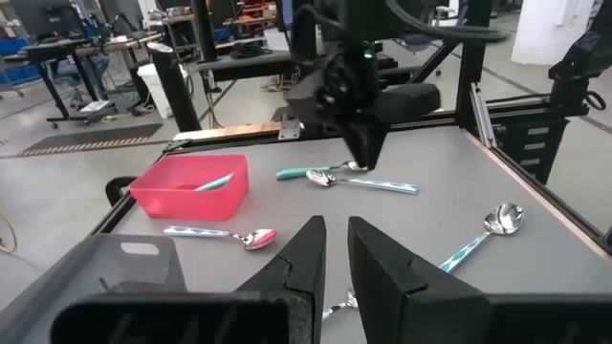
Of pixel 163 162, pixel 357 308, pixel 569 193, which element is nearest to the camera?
pixel 357 308

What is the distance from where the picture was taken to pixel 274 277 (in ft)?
0.207

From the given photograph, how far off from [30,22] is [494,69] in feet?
18.171

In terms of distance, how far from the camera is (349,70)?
1.028ft

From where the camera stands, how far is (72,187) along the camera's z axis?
2656 millimetres

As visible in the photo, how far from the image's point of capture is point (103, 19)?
419.4cm

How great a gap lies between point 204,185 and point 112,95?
4891 millimetres

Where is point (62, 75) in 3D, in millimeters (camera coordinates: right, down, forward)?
(-3341, -1358, 4155)

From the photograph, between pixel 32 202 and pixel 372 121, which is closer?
pixel 372 121

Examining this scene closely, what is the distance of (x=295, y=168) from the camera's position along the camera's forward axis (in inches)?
24.94

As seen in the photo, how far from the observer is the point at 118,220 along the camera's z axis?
1.852ft

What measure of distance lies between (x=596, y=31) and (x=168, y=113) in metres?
4.037

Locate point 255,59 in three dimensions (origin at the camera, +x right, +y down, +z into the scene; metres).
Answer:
(-0.180, -0.392, 1.050)

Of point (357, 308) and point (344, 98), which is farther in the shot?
point (357, 308)

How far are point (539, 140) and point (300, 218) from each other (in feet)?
2.113

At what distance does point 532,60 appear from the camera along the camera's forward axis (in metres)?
3.794

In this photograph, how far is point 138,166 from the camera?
9.337 ft

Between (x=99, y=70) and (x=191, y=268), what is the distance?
203.23 inches

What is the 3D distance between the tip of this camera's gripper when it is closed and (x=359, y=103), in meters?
0.237

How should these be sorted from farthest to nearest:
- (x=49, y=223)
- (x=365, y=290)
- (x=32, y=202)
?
(x=32, y=202) > (x=49, y=223) > (x=365, y=290)

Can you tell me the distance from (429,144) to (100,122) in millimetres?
4589

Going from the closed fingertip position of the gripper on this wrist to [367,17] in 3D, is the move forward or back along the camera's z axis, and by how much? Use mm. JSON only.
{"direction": "forward", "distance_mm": 136}

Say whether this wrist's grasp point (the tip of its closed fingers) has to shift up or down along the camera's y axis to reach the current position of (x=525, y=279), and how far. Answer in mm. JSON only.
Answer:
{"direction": "down", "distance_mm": 104}

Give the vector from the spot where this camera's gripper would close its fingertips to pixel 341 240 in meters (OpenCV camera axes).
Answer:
(0.038, 0.077, 0.347)

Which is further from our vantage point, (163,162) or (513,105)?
(513,105)

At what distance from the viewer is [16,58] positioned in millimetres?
3708

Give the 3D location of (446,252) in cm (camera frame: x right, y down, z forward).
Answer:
(18.2, 10.3, 41.0)
